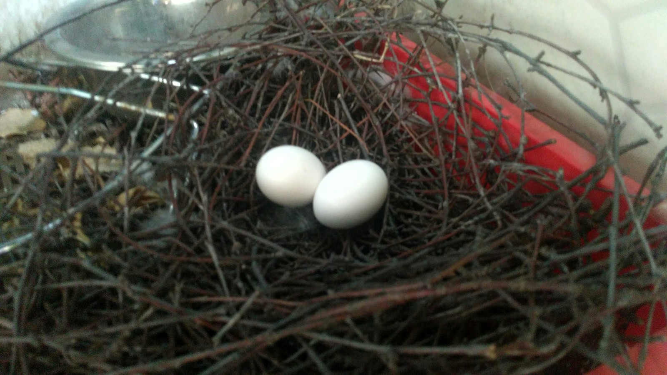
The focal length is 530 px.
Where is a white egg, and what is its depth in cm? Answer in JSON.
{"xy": [350, 194], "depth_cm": 23.8}
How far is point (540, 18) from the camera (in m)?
0.284
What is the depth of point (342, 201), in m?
0.239
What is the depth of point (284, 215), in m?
0.273
